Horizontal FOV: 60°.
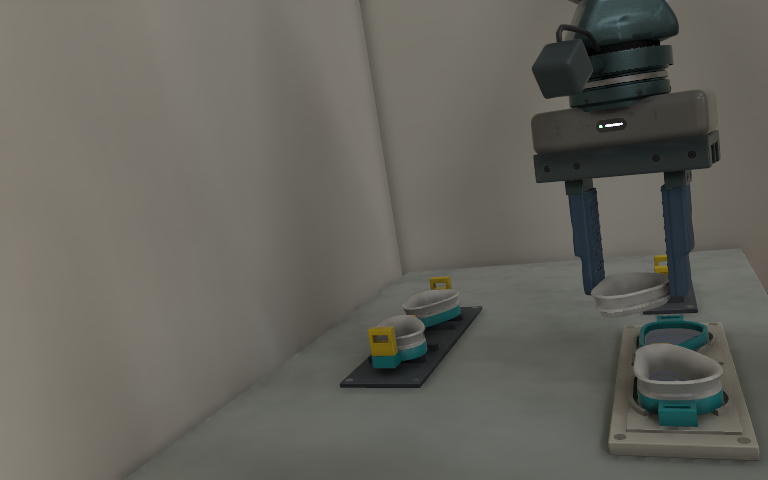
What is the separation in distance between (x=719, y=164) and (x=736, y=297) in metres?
0.24

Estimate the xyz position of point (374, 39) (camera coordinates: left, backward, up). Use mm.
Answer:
(13, -896, 272)

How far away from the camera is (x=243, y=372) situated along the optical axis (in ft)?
1.92

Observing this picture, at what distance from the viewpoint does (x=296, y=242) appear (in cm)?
68.7

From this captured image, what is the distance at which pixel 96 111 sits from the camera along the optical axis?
1.496 ft

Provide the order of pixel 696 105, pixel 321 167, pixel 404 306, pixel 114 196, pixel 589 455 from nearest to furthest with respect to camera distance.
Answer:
pixel 589 455
pixel 696 105
pixel 114 196
pixel 404 306
pixel 321 167

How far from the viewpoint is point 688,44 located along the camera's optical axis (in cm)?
75.9

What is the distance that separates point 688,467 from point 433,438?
0.15 metres

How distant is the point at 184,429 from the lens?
1.670ft

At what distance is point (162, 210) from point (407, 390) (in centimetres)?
23.2

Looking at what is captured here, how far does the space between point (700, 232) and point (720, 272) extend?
0.435 feet

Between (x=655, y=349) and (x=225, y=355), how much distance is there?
0.34 m

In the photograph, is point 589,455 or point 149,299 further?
point 149,299

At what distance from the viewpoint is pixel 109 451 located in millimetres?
441

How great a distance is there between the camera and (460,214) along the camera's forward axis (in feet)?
2.96

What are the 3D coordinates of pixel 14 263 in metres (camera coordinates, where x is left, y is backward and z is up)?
(0.217, -0.389, -0.014)

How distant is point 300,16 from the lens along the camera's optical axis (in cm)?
73.7

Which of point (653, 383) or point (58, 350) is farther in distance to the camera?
point (58, 350)

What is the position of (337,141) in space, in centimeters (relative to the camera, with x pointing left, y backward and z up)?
(5.6, -79.5, 11.9)

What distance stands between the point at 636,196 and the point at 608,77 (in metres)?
0.43

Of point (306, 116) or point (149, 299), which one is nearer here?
point (149, 299)

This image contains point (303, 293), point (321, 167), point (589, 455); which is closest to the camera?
point (589, 455)

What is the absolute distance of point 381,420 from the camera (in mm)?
450
